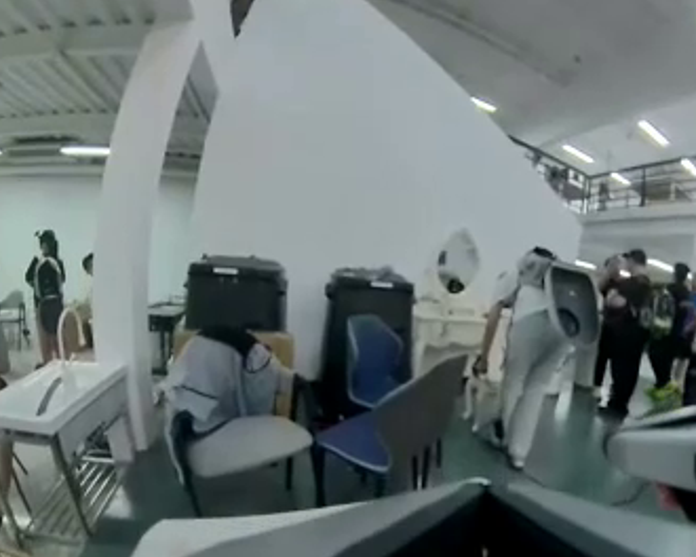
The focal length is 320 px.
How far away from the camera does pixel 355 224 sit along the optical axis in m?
2.812

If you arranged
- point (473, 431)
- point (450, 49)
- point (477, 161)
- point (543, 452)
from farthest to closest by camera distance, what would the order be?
point (450, 49) > point (477, 161) > point (473, 431) > point (543, 452)

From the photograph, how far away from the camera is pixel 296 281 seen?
272.4 centimetres

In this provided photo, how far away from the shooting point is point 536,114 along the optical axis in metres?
6.553

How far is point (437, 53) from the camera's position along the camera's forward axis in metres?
6.191

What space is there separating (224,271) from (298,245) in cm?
92.7

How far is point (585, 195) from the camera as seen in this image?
519.1 centimetres

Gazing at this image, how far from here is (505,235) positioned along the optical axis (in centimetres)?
309.6

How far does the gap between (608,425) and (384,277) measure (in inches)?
90.52

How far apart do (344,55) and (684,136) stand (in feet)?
25.853

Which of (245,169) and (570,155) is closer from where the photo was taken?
(245,169)

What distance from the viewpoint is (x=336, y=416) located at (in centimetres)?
201.6

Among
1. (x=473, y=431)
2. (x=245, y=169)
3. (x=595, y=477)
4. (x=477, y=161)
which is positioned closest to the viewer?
(x=595, y=477)

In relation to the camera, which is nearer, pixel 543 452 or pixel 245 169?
pixel 543 452

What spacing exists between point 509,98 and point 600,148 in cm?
267.1

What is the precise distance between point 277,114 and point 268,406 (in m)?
2.300

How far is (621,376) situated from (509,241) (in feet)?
6.089

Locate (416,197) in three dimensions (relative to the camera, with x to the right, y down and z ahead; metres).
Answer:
(0.594, -0.759, 2.911)

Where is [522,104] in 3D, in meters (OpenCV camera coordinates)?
(3.916, -4.570, 6.787)

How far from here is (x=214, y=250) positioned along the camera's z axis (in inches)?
103.03

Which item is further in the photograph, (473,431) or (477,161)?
(477,161)

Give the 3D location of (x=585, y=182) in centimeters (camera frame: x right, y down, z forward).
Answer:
(455.7, -218.1, 517.3)

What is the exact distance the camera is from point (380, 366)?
1.727 metres
